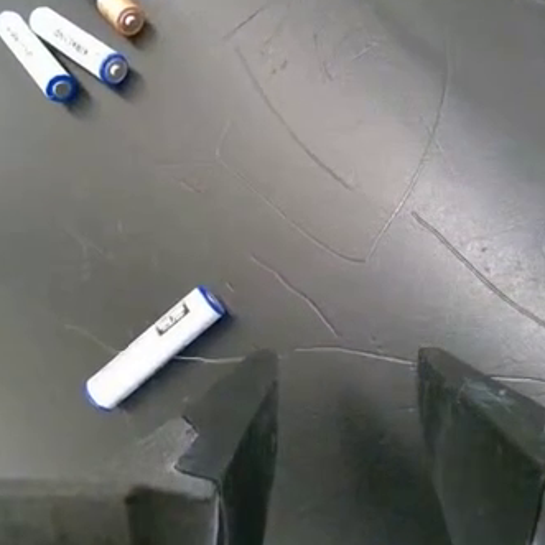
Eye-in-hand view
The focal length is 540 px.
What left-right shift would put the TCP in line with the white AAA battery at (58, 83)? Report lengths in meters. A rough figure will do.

left: 0.09 meters

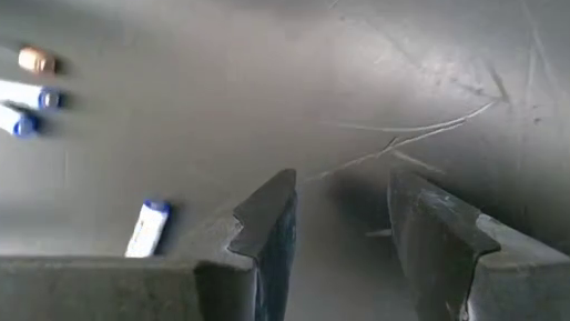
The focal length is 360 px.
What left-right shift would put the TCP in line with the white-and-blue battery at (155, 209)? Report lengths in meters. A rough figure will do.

left: 0.07 meters

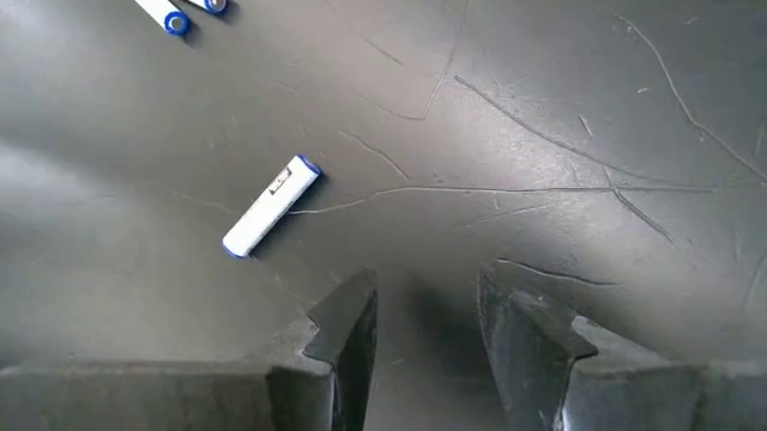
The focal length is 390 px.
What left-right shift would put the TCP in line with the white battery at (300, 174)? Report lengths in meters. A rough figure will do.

left: 0.04 meters

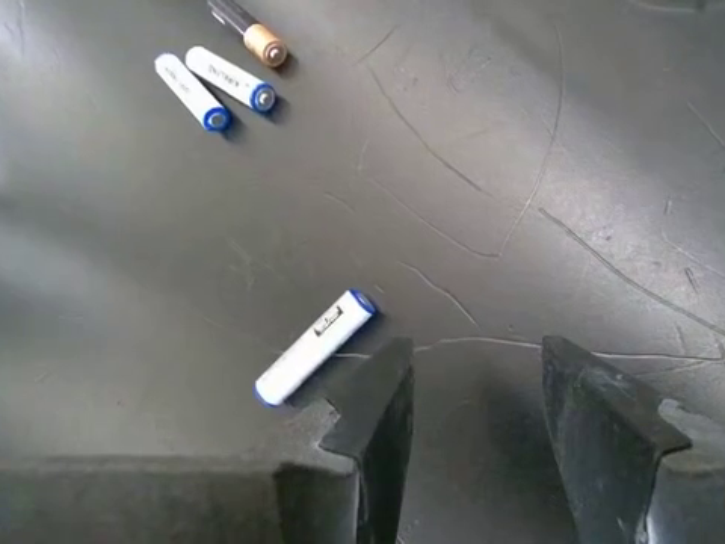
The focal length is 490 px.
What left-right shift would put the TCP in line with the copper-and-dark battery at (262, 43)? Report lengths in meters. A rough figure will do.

left: 0.07 meters

